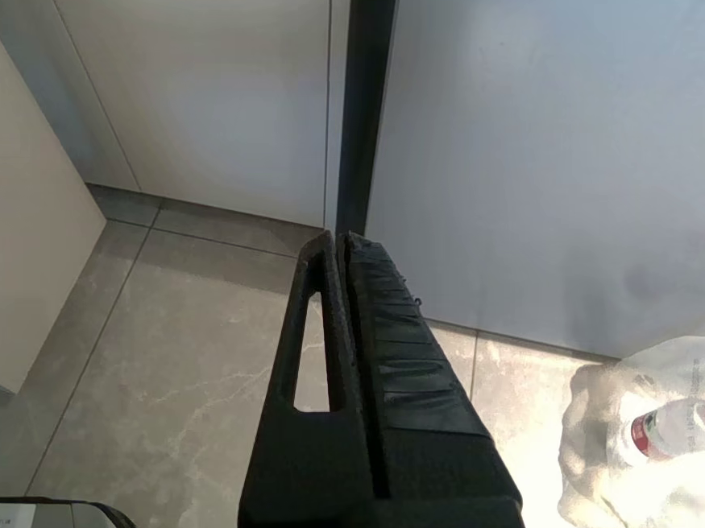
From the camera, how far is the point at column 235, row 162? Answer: Approx. 0.721 m.
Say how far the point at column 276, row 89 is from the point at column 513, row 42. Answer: Approx. 0.284 m.
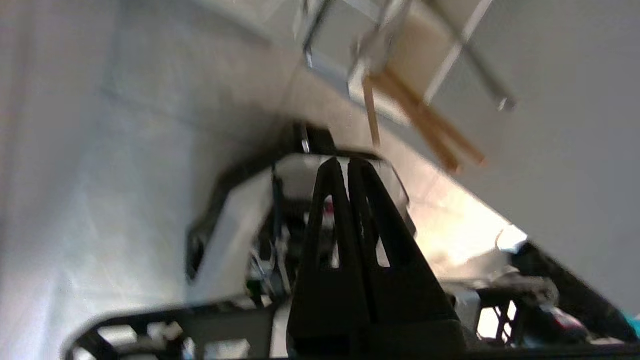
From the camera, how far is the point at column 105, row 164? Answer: Approx. 0.804 m.
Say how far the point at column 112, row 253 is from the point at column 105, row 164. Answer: Approx. 0.280 m.
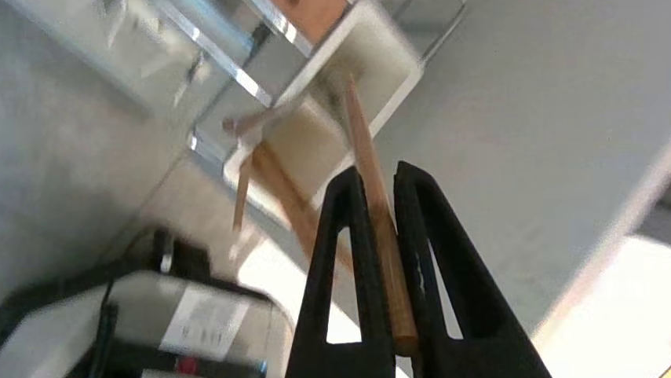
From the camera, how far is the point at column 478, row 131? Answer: Approx. 0.323 m.
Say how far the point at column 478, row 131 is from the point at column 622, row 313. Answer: Approx. 0.948 m.
